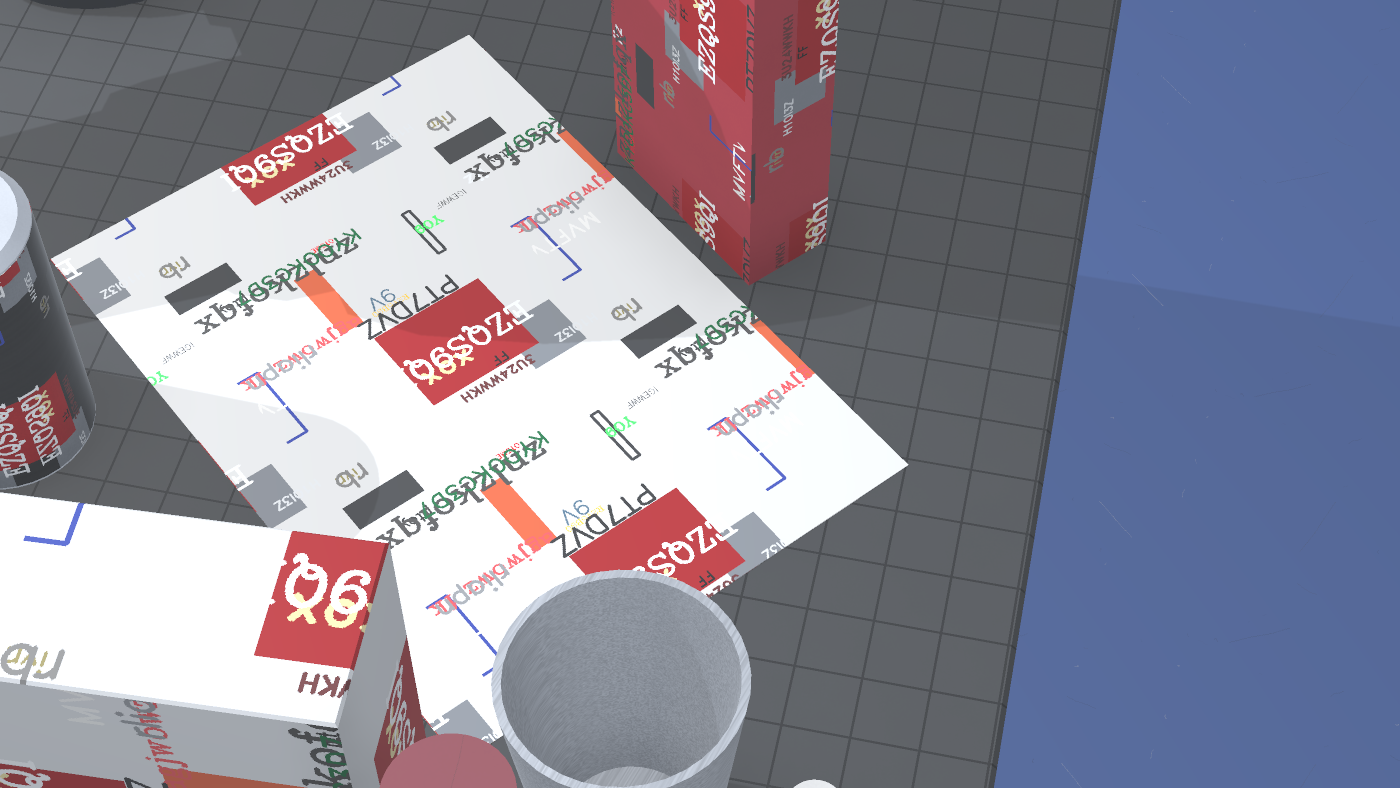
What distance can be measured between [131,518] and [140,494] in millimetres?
349

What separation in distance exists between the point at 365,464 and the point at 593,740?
0.541ft

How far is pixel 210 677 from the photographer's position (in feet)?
1.898

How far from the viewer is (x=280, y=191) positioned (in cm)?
103.9

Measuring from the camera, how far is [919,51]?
1.087 metres

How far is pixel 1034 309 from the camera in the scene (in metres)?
1.000

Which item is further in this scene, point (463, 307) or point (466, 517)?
point (463, 307)

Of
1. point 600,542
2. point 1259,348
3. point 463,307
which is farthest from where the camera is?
point 1259,348

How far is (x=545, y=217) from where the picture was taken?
1.030 m

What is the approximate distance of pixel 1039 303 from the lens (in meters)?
1.001

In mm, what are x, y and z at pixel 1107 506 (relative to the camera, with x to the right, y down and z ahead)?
(309, 85, 1874)

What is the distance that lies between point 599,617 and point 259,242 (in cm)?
29.4

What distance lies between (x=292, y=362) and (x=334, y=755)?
42.1 centimetres

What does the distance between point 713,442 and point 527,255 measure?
0.122 m

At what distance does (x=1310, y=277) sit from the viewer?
2.008 meters

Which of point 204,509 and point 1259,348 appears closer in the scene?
point 204,509

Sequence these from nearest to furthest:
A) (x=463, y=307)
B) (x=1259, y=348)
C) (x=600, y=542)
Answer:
(x=600, y=542) → (x=463, y=307) → (x=1259, y=348)

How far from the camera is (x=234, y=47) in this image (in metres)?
1.091

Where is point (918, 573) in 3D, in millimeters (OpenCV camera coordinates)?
(82, 67, 924)

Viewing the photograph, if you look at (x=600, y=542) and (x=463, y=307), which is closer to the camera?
(x=600, y=542)

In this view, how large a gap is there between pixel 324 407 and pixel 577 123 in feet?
0.589

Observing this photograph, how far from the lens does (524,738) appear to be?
0.806 meters

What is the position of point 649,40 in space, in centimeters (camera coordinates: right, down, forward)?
(-2.0, -13.9, 96.9)
